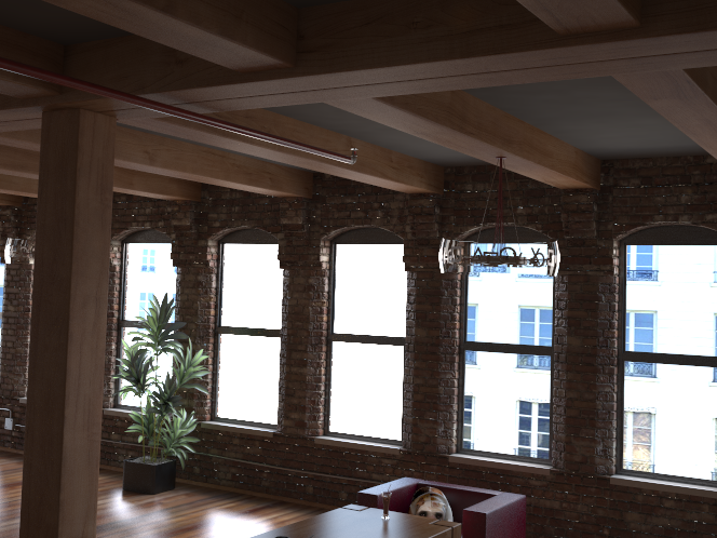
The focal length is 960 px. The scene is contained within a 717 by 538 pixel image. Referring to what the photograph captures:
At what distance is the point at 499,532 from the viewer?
7327 mm

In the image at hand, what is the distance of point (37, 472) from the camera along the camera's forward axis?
5.04 metres

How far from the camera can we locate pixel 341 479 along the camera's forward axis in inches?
378

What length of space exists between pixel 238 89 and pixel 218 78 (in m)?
0.11

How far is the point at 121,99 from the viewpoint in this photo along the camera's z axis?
14.6 feet

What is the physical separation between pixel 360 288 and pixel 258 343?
137 cm

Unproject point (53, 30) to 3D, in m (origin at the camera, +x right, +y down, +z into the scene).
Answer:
(-1.52, -1.19, 4.63)

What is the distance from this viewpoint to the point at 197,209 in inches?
415

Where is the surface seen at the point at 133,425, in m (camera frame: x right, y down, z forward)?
(-2.45, 1.70, 10.32)

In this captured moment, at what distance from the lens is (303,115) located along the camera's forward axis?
22.0 ft

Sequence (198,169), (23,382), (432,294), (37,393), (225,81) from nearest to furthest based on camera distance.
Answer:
(225,81) → (37,393) → (198,169) → (432,294) → (23,382)

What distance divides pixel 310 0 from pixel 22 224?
8923mm

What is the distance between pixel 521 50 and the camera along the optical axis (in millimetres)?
3696

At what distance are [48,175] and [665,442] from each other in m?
5.69

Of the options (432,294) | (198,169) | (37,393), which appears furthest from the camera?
(432,294)

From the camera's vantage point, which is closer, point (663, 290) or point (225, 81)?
point (225, 81)

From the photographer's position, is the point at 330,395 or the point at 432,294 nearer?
the point at 432,294

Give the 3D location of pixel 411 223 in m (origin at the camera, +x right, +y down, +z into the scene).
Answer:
(0.50, -0.44, 9.16)

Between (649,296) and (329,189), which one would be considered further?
(329,189)

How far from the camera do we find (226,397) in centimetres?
1056

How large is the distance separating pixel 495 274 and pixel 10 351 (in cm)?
747

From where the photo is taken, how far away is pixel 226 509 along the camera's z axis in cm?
940

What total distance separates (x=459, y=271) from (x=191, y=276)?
4.94 m
